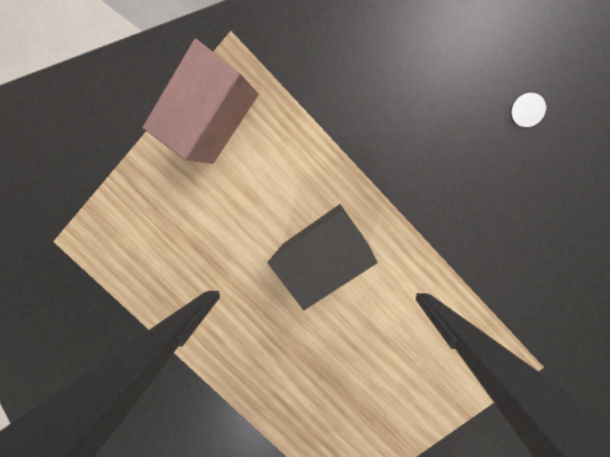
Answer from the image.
Question: Let me know the depth of the block at [322, 258]. [cm] Number only.
Answer: 15.7

Question: At what distance from the camera does the coin at [528, 109] appear? [cm] Number only.
Answer: 17.2

Question: What is the depth value of the surface at [545, 208]? [cm] Number only.
Answer: 18.3

Question: I'm trying to figure out if the surface at [511, 245] or the surface at [29, 46] is closer to the camera. Which?
Answer: surface at [511, 245]

Question: Find the depth of the surface at [357, 333]. [cm] Number only.
Answer: 21.3

Question: Tell me how far into the scene the surface at [184, 235] sits, measured from the camera. [cm] Number only.
Answer: 21.6

